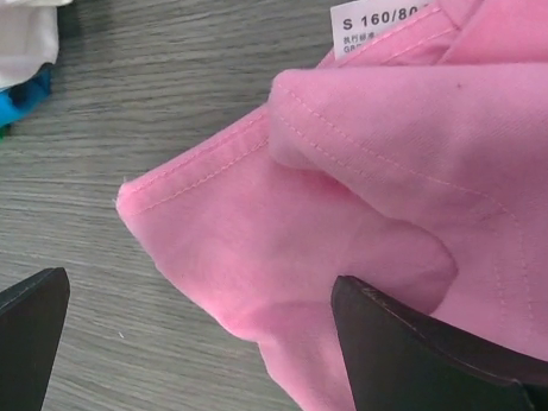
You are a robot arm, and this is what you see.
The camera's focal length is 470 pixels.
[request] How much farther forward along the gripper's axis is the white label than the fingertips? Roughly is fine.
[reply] About 0.04 metres, forward only.
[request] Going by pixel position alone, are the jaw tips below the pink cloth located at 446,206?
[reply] Yes.
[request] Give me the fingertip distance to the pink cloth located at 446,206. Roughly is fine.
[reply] Looks like 0.08 metres.
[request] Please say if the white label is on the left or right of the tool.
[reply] right
